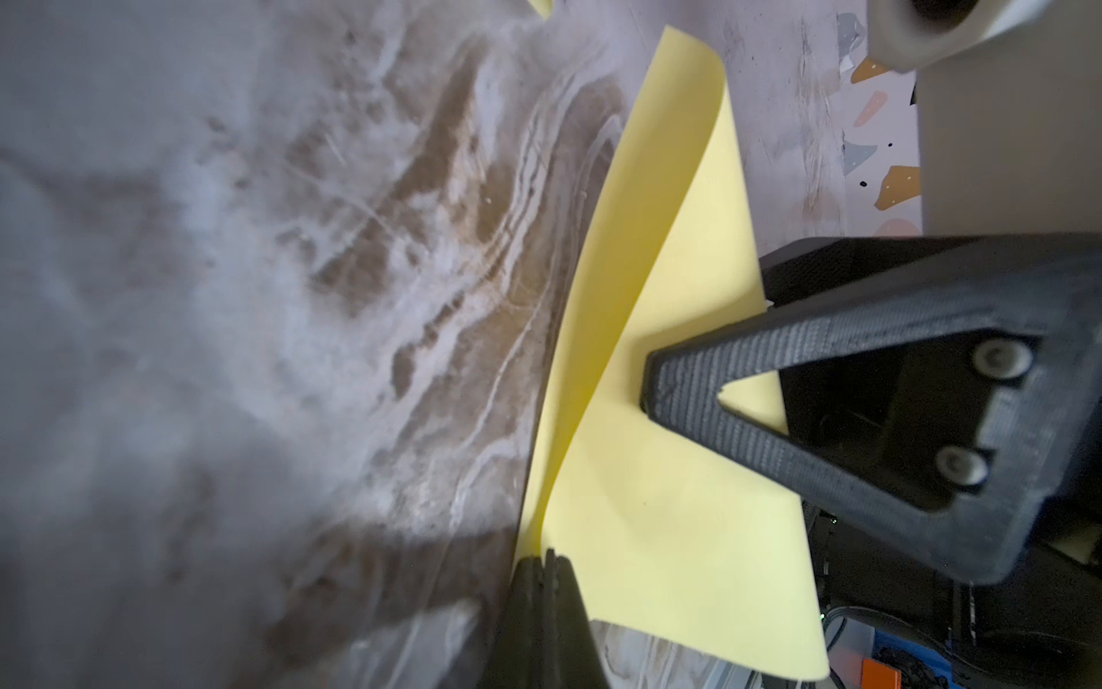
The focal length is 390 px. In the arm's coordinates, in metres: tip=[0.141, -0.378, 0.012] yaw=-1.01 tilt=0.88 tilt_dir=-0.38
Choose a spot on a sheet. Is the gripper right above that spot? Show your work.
Sheet: pixel (668, 536)
Spot straight below the gripper: (530, 569)
Error right in the image ~ 0.029 m
Error up in the image ~ 0.005 m
Image right, in the arm's axes = (cos(yaw), sin(yaw)) = (cos(-1.01), sin(-1.01)) = (0.532, -0.847)
Image up, in the arm's axes = (-sin(yaw), cos(yaw)) = (0.847, 0.532)
Move = error right * image right + error up * image up = 0.029 * (0.532, -0.847) + 0.005 * (0.847, 0.532) = (0.020, -0.022) m
Target = tip + move = (0.141, -0.378) + (0.020, -0.022) = (0.161, -0.400) m
Length of the move = sqrt(0.020**2 + (-0.022)**2) = 0.030 m
Lined up (within 0.02 m)? 0.030 >= 0.02, so no
